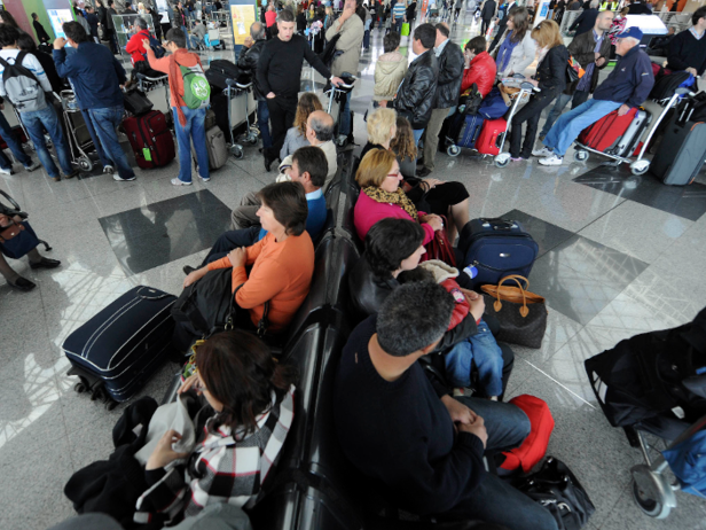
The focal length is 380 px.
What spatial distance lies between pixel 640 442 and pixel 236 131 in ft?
21.9

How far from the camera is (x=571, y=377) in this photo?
8.30 feet

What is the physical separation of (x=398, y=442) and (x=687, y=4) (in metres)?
35.8

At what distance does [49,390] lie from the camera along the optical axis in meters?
2.30

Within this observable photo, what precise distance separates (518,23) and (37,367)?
6996 millimetres

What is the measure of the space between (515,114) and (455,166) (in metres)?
1.46

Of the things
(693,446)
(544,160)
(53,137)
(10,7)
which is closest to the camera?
(693,446)

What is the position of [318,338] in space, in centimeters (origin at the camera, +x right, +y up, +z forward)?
(-15, -32, 162)

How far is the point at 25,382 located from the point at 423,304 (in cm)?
262

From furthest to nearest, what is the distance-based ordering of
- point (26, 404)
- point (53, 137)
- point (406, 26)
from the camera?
point (406, 26) > point (53, 137) > point (26, 404)

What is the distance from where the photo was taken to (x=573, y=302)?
3.17 m

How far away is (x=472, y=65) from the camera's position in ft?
17.6

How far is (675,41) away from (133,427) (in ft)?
29.0

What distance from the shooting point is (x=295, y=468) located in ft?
3.90

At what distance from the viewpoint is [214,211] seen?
14.2 feet

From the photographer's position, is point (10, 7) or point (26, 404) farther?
point (10, 7)

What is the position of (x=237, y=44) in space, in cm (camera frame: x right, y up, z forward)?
(-279, 533, 920)

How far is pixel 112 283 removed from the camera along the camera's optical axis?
317cm

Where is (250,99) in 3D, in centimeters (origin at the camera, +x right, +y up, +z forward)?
(-176, 284, 651)

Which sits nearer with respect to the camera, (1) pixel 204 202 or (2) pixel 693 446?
(2) pixel 693 446

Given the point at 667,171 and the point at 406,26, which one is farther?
the point at 406,26

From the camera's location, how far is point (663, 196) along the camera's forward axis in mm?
4962

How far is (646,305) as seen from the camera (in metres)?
3.15
